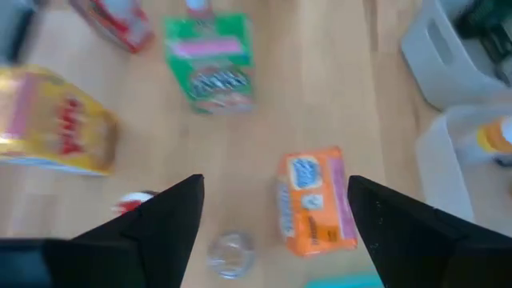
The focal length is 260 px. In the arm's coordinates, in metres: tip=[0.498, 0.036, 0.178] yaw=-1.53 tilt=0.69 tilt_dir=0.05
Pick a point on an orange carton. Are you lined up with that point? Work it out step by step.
Orange carton: at (316, 201)
Going straight down, the gripper lands at: (266, 214)
Error right in the image ≈ 0.030 m
Error up in the image ≈ 0.001 m
Image right, in the arm's axes = (cos(yaw), sin(yaw)) = (cos(-1.53), sin(-1.53)) = (0.041, -0.999)
Image up, in the arm's axes = (-sin(yaw), cos(yaw)) = (0.999, 0.041)
Move = error right × image right + error up × image up = 0.030 × (0.041, -0.999) + 0.001 × (0.999, 0.041) = (0.002, -0.030) m
New position = tip + move = (0.498, 0.036) + (0.002, -0.030) = (0.500, 0.006) m
Distance to move = √(0.002² + (-0.030)²) = 0.030 m
Lined up (within 0.02 m)? 0.030 ≥ 0.02, so no
